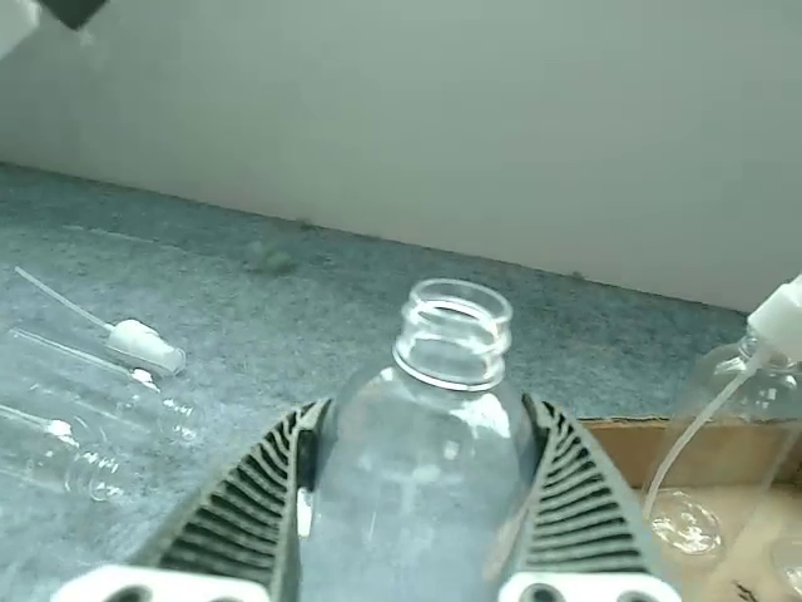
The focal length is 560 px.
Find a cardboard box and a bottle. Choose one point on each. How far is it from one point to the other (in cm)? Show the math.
Cardboard box: pixel (742, 450), depth ≈ 22.0 cm
Bottle: pixel (427, 458), depth ≈ 9.2 cm
Difference across the image ≈ 12.9 cm
Depth difference = 22.0 − 9.2 = 12.8 cm
Total distance = √(difference across the image² + depth difference²) = √(12.9² + 12.8²) = 18.2 cm
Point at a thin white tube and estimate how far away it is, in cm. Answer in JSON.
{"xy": [756, 360], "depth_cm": 20.4}
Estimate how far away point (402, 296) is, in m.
0.416
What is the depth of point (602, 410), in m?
0.325
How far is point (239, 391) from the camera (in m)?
0.317
